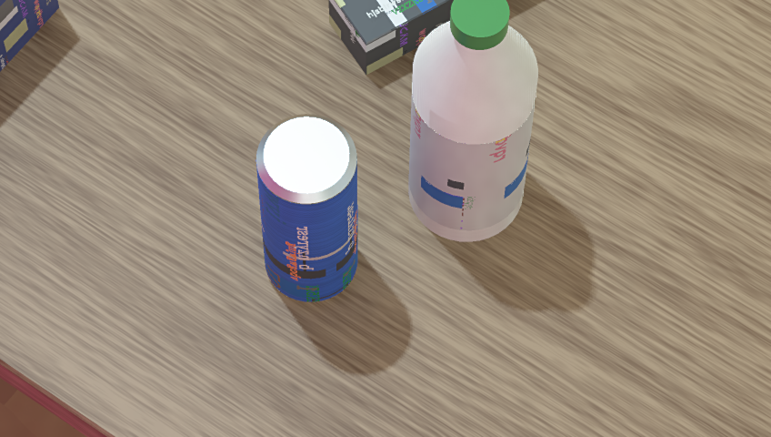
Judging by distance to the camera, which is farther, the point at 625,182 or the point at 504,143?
the point at 625,182

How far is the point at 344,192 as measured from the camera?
1315mm

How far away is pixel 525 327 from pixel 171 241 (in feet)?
0.686

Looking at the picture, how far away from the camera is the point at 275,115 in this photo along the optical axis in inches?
58.17

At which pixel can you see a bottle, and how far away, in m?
(471, 122), 1.314 m

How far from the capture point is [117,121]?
1.475 m

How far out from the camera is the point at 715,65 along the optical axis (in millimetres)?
1494

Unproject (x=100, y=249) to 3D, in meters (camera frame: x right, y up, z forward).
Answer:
(-0.163, -0.018, 1.438)

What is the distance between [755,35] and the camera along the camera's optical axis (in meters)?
1.503

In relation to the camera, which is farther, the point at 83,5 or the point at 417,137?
the point at 83,5

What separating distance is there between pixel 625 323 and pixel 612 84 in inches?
6.09

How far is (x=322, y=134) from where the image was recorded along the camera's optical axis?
4.332 feet

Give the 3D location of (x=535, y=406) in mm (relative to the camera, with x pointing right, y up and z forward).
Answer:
(84, -105, 1398)

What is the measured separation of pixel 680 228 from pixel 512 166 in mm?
128

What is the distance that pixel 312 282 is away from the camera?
1396mm

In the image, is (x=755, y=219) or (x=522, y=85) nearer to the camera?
(x=522, y=85)

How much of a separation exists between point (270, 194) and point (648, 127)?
27.2cm

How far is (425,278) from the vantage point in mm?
1432
